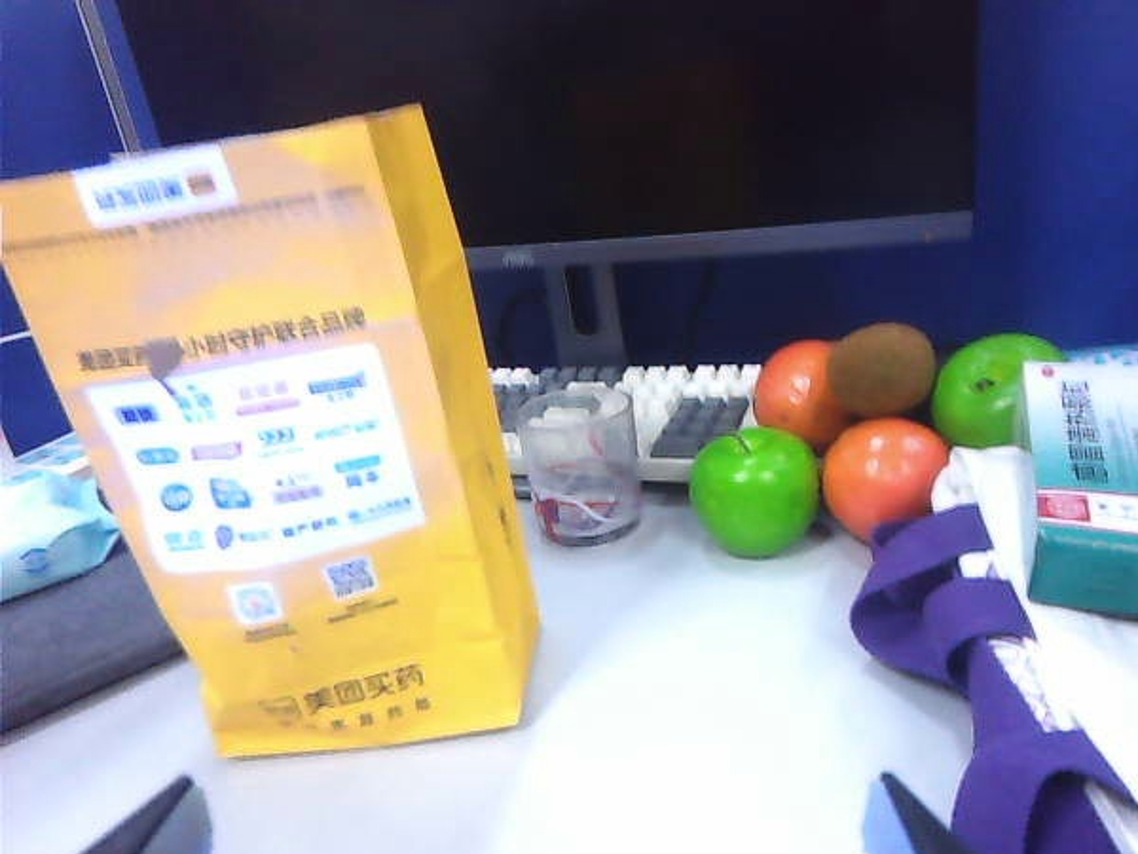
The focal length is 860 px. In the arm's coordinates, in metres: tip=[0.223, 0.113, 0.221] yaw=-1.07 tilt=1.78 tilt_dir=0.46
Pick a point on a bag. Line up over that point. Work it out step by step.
Bag: pixel (287, 420)
Going straight down, the gripper lands: below the image
Offset right in the image ≈ -0.130 m
Offset up in the image ≈ 0.250 m
Image right, in the arm's axes = (cos(yaw), sin(yaw)) = (cos(-1.07), sin(-1.07)) = (0.480, -0.877)
Image up, in the arm's axes = (-sin(yaw), cos(yaw)) = (0.877, 0.480)
Move = offset right × image right + offset up × image up = -0.130 × (0.480, -0.877) + 0.250 × (0.877, 0.480) = (0.157, 0.234) m
New position = tip + move = (0.223, 0.113) + (0.157, 0.234) = (0.380, 0.347) m
Distance to move = √(0.157² + 0.234²) = 0.282 m
Lined up before moving (within 0.02 m)? 0.282 ≥ 0.02, so no
